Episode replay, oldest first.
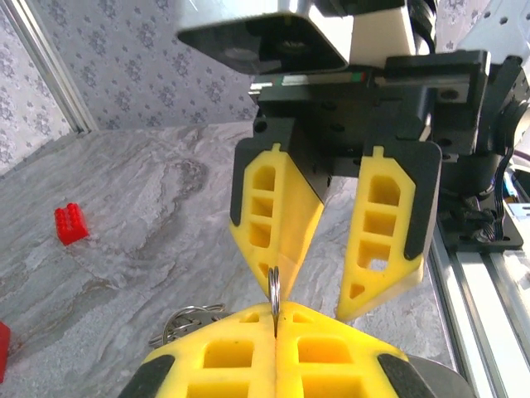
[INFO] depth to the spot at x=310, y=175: 158 millimeters
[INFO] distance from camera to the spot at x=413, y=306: 287 millimeters
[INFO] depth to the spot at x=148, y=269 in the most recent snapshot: 370 millimeters
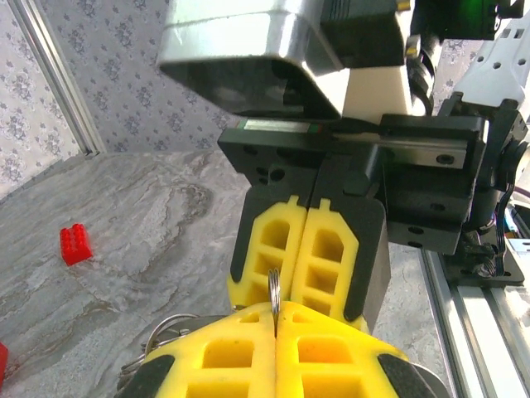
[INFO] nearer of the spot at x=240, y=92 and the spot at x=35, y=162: the spot at x=240, y=92
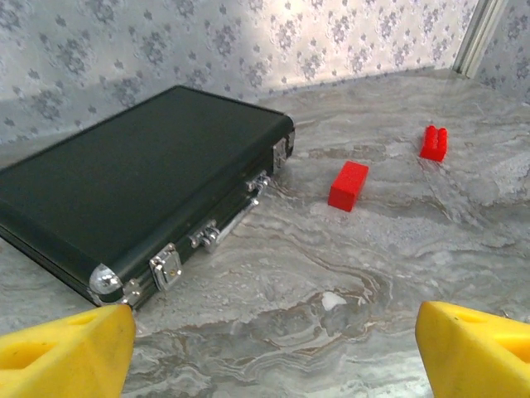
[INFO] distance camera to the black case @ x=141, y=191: 299 millimeters
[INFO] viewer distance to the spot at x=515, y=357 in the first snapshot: 243 millimeters
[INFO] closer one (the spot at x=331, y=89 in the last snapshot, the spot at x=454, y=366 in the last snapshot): the spot at x=454, y=366 in the last snapshot
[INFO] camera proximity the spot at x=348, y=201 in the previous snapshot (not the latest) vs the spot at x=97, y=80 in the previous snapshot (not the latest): the spot at x=348, y=201 in the previous snapshot (not the latest)
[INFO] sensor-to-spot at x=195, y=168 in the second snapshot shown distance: 615 millimeters
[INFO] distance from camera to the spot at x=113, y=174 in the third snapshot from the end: 554 millimeters
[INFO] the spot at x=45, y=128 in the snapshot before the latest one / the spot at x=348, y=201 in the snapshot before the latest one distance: 822 millimeters
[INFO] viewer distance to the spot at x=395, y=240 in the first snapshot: 111 millimeters
